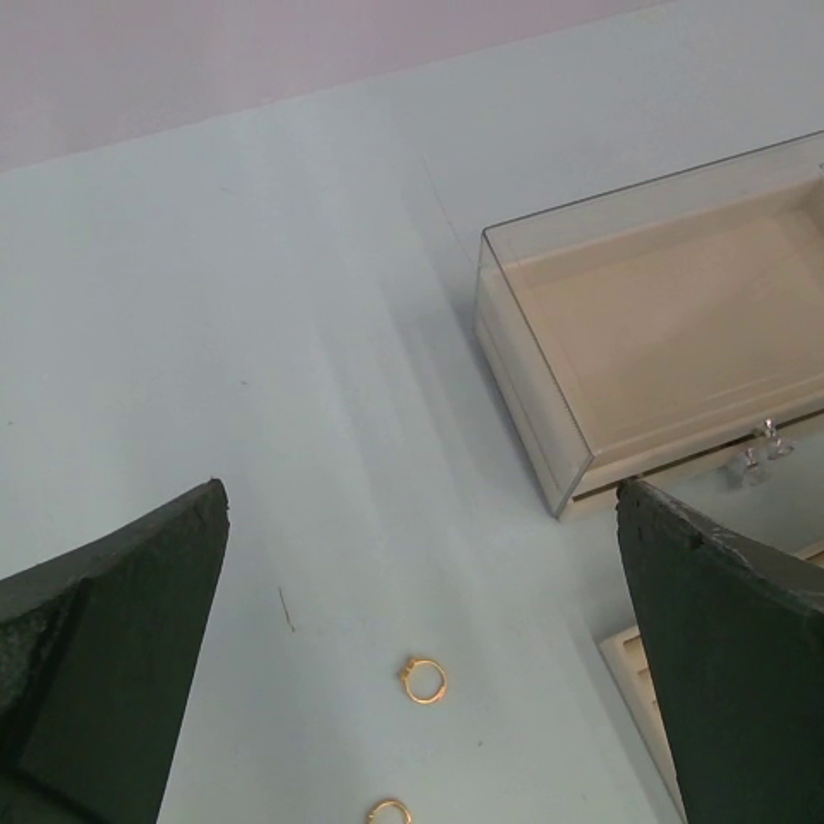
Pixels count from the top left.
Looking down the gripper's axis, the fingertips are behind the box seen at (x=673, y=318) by 21 centimeters.
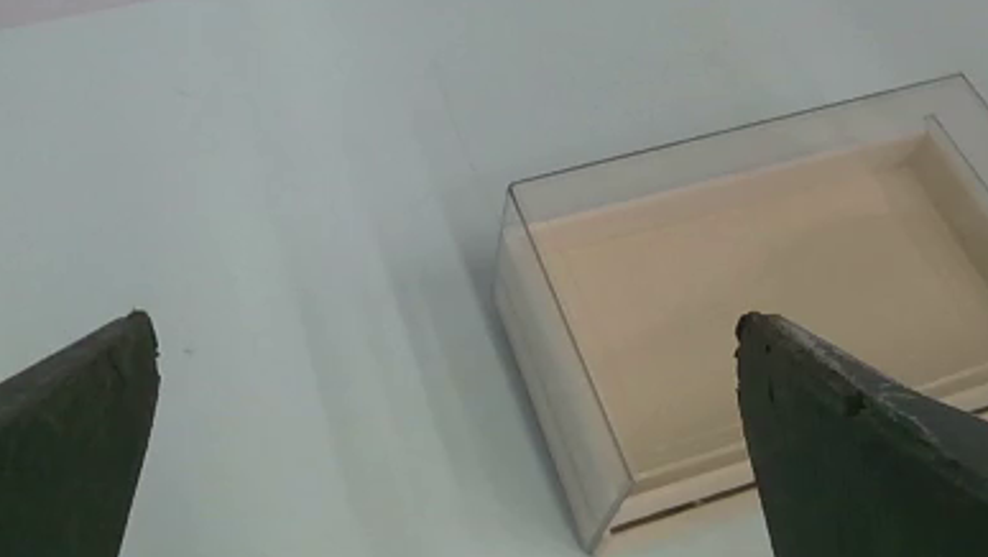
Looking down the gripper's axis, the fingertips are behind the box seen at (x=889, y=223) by 23 centimeters.
